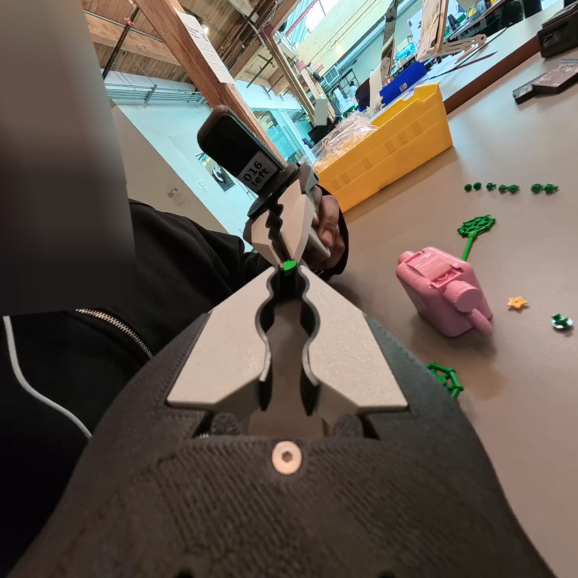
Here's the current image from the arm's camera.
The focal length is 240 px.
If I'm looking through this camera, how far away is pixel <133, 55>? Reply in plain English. Relative to the camera, pixel <133, 55> sits at a depth of 339.8 centimeters.
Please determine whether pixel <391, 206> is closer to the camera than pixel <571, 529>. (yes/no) no
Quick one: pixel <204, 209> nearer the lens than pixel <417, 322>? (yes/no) no
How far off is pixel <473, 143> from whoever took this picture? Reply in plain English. Pixel <473, 143> appears at a camera distance of 38.8 centimeters.
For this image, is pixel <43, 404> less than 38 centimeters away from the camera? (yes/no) yes
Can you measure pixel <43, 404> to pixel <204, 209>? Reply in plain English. Going straight from pixel <43, 404> to pixel <204, 209> covers 404.2 centimeters.
